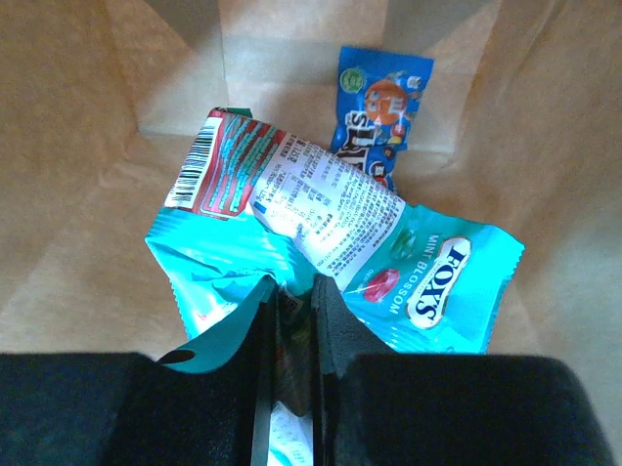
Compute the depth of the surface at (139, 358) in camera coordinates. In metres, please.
Depth: 0.034 m.
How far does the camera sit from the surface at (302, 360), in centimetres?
Roughly 12.7 cm from the viewpoint.
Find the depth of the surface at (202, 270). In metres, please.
It's about 0.145 m away.
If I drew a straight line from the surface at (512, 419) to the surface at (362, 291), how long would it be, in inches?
Estimated: 4.8 in.
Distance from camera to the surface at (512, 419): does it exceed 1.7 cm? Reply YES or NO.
YES
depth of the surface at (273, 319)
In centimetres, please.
10.8 cm or so.
